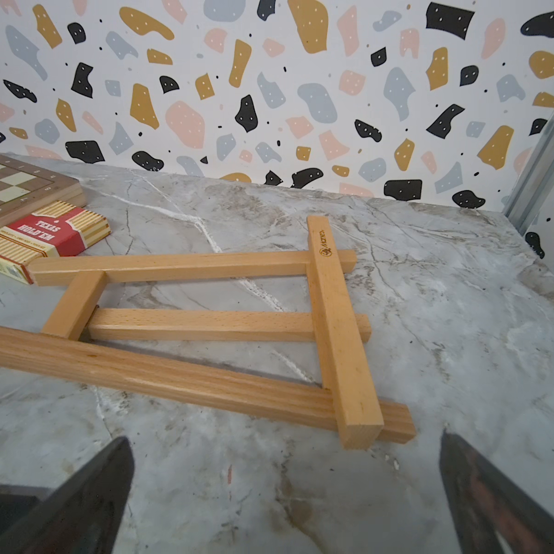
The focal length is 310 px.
Is the easel at [205, 326] sitting left or right of the fingertips?
Left
How far to go forward till I'm level with the easel at [205, 326]? (in centimetres) A rough figure will do.
13 cm
